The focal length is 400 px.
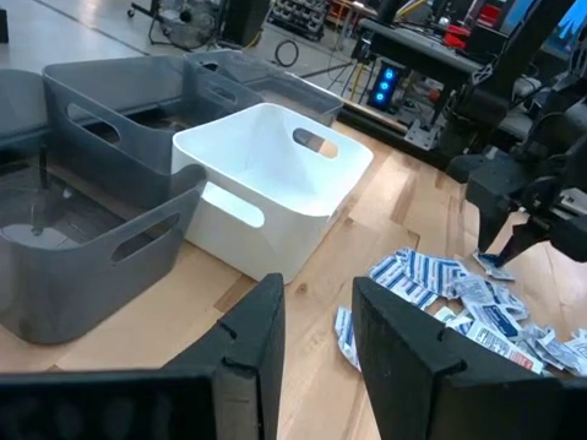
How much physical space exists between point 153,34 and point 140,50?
629 mm

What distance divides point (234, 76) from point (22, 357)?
0.50m

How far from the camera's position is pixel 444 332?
0.239ft

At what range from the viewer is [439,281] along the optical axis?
41.7cm

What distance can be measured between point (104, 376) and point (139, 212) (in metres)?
0.32

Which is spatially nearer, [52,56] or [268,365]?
[268,365]

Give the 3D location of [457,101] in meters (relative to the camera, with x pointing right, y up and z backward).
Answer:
(0.280, 0.203, -0.680)

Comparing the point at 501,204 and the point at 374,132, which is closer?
the point at 501,204

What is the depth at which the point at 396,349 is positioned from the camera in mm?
75

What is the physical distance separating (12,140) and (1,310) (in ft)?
0.61

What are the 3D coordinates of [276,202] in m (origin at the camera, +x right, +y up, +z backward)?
(-0.012, 0.012, -0.273)

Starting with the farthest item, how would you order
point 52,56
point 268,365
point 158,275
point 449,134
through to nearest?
point 52,56, point 449,134, point 158,275, point 268,365

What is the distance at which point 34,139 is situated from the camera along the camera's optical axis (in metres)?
0.35

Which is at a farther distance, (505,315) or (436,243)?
(436,243)

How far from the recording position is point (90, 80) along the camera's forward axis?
0.39m

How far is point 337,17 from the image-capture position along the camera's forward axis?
388.2 centimetres

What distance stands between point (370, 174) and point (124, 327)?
1.504ft

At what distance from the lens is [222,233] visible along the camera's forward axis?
0.31m

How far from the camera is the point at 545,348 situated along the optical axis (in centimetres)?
37.1

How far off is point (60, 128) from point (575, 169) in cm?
44.1

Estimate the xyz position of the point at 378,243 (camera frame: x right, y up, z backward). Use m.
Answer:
(0.096, -0.027, -0.455)

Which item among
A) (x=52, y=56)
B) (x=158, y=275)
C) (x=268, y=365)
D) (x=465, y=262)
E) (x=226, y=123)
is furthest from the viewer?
(x=52, y=56)

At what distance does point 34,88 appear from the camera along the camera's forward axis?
1.097 ft
